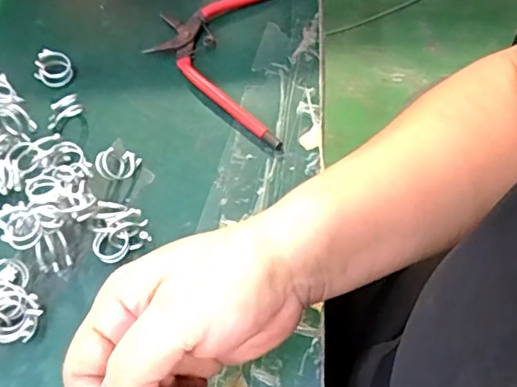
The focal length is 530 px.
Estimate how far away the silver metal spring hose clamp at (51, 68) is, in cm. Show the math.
Opposite edges: (33, 73), (74, 73)
Physical size ≈ 3.0 cm
Apparent size = 74 − 33 = 41 px
Distance = focal length × physical size / apparent size = 530 × 3.0 / 41 = 38.8 cm
